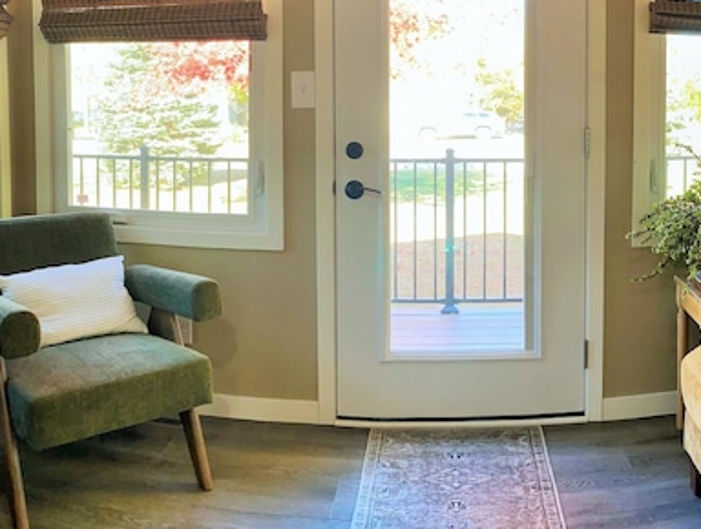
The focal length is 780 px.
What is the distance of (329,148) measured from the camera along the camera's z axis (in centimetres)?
273

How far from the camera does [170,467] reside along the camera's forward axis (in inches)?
102

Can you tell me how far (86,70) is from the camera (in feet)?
9.65

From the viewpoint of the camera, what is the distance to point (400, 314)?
293 cm

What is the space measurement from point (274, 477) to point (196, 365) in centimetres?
45

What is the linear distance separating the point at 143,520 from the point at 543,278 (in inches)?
59.9

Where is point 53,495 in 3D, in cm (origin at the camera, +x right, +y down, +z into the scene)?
(-88, 68, 243)

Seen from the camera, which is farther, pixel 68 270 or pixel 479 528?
pixel 68 270

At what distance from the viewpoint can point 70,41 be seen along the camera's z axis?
9.40 feet

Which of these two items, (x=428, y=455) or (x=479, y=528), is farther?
(x=428, y=455)

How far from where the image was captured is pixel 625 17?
2653 millimetres

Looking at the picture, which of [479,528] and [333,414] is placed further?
[333,414]

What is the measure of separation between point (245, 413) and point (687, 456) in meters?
1.55

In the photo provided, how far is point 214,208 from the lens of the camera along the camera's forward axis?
2.92 metres

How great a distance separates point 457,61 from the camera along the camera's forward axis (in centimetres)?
267

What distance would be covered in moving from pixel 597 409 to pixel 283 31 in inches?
70.1

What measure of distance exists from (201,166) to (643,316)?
1.73 m

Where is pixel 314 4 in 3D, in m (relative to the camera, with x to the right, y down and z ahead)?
(-0.12, -0.91, 2.67)

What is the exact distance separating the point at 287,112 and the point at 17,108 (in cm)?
105

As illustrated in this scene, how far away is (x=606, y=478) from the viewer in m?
2.43

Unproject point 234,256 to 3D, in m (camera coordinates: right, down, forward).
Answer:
(-0.42, -0.03, 2.89)
